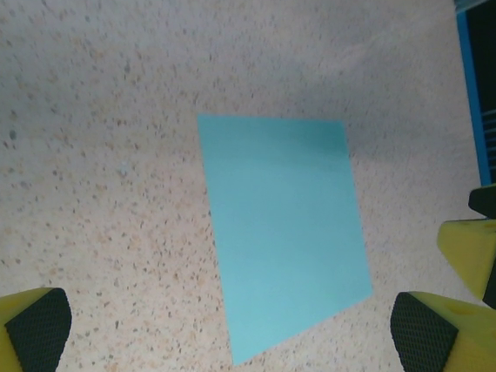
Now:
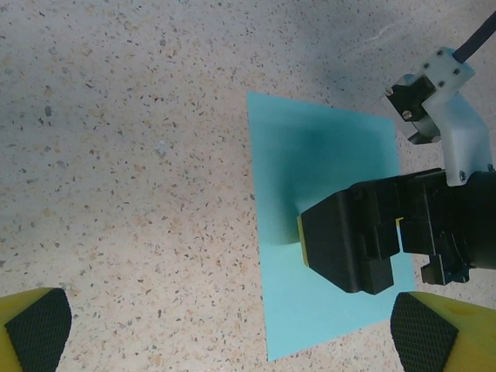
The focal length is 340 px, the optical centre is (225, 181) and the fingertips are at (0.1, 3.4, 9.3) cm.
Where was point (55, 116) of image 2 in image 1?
[19, 139]
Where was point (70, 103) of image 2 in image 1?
[34, 127]
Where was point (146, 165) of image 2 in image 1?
[108, 184]
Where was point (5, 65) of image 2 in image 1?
out of view
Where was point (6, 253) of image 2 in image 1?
out of view
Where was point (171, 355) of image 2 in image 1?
[127, 364]
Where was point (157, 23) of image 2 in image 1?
[123, 50]
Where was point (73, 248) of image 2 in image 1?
[34, 264]
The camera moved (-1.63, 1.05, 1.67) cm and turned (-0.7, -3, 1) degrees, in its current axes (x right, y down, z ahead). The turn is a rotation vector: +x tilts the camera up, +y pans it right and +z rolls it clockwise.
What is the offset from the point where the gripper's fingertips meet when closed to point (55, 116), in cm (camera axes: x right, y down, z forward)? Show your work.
In image 1: (19, 139)
Lens distortion: small
Corrected for the turn = (19, 139) rotated by (0.7, 3, -1) degrees = (42, 139)
Disparity in y = 139 - 116 = 23 px
Pixels from centre = 139 - 181 = -42 px
Depth = (focal length * move down - pixels from centre * move ahead) / disparity = (340 * 1.05 - (-42) * 1.67) / 23 = (357 - (-70.14)) / 23 = 427.14 / 23 = 18.6 cm
Right of the camera = (x - centre x) * depth / focal length = (55 - 225) * 18.6 / 340 = -9.3 cm
Down from the camera = (y - centre y) * depth / focal length = (116 - 181) * 18.6 / 340 = -3.6 cm
Offset = (right, down, depth) - fingertips = (-9.3, -3.6, 18.6) - (0.1, 3.4, 9.3) = (-9.4, -7.0, 9.3) cm
Would the fingertips close on that exact spot? no
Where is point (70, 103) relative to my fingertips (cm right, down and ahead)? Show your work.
In image 1: (34, 127)
Lens distortion: small
Corrected for the turn = (34, 127) rotated by (0.7, 3, -1) degrees = (56, 127)
Disparity in y = 127 - 103 = 24 px
Pixels from centre = 127 - 181 = -54 px
Depth = (focal length * move down - pixels from centre * move ahead) / disparity = (340 * 1.05 - (-54) * 1.67) / 24 = (357 - (-90.18)) / 24 = 447.18 / 24 = 18.6 cm
Right of the camera = (x - centre x) * depth / focal length = (70 - 225) * 18.6 / 340 = -8.5 cm
Down from the camera = (y - centre y) * depth / focal length = (103 - 181) * 18.6 / 340 = -4.3 cm
Offset = (right, down, depth) - fingertips = (-8.5, -4.3, 18.6) - (0.1, 3.4, 9.3) = (-8.6, -7.7, 9.3) cm
Would the fingertips close on that exact spot? no
